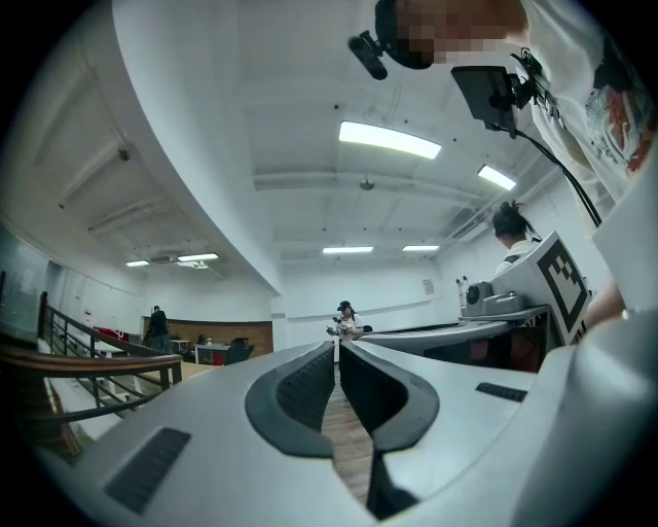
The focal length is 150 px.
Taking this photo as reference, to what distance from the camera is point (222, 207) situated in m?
1.330

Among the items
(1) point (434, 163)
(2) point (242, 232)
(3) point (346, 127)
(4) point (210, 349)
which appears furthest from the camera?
(4) point (210, 349)

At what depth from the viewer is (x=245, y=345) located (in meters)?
1.892

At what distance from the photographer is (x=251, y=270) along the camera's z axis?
7.559 ft

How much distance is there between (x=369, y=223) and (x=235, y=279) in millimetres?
4174

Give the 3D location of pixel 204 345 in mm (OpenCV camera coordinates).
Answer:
(-3436, 2149, 3138)

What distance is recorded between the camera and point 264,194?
8.188 feet

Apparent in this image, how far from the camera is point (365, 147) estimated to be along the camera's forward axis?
1.997 meters

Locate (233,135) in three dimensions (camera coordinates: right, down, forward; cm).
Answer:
(-115.0, -148.4, 130.0)

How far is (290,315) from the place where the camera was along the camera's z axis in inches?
161.69

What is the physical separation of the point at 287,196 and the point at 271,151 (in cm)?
83.8

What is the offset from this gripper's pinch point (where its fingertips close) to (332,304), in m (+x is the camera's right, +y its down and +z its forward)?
(-0.045, 1.083, 4.233)

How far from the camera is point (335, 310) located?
14.085 feet

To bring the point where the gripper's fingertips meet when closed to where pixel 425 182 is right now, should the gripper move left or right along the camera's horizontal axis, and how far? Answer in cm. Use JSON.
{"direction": "right", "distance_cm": 169.6}

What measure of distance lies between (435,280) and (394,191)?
12.919ft

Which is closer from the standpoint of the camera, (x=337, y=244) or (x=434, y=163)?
(x=434, y=163)

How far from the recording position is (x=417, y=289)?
475.5cm

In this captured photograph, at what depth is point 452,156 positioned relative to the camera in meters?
2.074

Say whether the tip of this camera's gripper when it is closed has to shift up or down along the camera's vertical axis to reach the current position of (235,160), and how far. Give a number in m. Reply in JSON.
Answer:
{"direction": "up", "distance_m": 1.297}

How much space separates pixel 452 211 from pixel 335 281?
3.780m

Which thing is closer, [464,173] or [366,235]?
[464,173]

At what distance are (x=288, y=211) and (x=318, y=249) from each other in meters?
1.511

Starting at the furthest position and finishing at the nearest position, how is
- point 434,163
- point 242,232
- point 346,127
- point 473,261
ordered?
1. point 473,261
2. point 434,163
3. point 242,232
4. point 346,127

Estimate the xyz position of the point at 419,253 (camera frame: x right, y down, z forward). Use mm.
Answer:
(2975, -365, 4989)

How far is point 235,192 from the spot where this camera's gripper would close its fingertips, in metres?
2.095

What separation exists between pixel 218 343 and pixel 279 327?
193.4 cm

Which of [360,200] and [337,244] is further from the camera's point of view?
[337,244]
